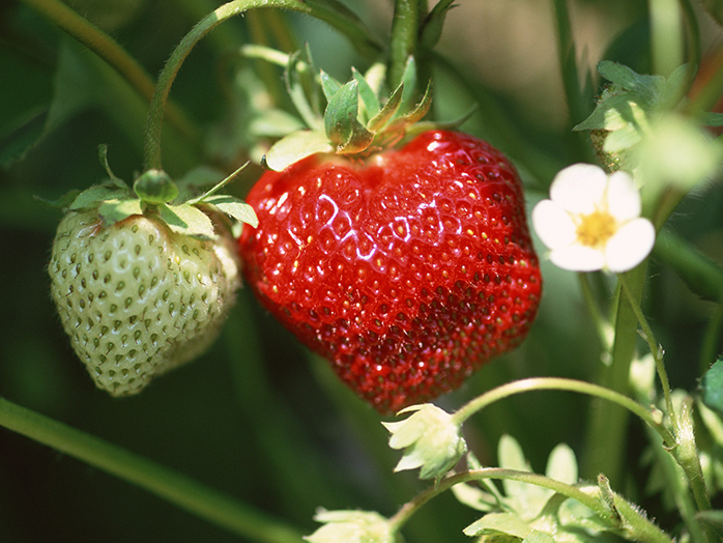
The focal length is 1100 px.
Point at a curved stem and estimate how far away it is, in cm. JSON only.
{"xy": [570, 388], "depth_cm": 15.9}
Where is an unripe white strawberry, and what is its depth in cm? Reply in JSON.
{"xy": [143, 277], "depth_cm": 17.3}
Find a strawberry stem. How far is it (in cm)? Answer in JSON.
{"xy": [574, 492], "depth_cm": 15.9}
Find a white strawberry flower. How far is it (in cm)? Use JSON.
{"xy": [594, 221], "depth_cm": 15.9}
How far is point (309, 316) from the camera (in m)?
0.184
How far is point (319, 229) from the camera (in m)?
0.179
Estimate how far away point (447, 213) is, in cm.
17.8
